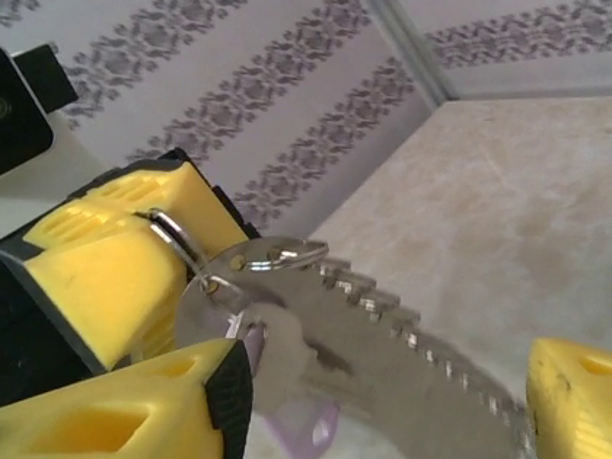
(1) Tell me how much farther the gripper must advance to line up with the small lilac-purple round-headed key @ (302, 414). No need to be exact. Use a full sentence.
Solution: Measured along the approach axis, the fingertips are short of the small lilac-purple round-headed key @ (302, 414) by 3 cm.
(2) quick check: the small lilac-purple round-headed key @ (302, 414) left or right of the tool tip
Use a full sentence.
Solution: To grasp the small lilac-purple round-headed key @ (302, 414), the jaws have to slide left.
(3) As viewed from the wrist camera, by how much is the small lilac-purple round-headed key @ (302, 414) above or below the gripper's line? No need to be exact. Use a full sentence.
Solution: In the gripper's frame, the small lilac-purple round-headed key @ (302, 414) sits relative to its pointing line, up or down, at 5 cm down.
